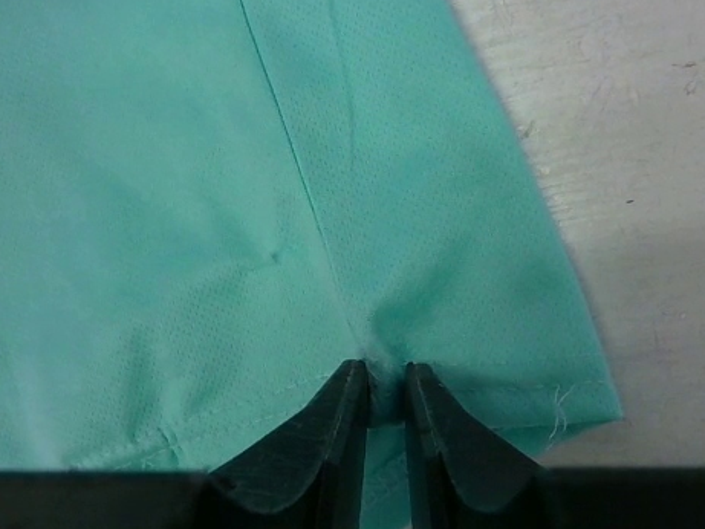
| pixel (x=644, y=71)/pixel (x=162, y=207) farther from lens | Pixel (x=162, y=207) |
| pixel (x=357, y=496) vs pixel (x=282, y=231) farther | Pixel (x=282, y=231) |
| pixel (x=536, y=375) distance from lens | 14 cm |
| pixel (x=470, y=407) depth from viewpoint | 14 cm |
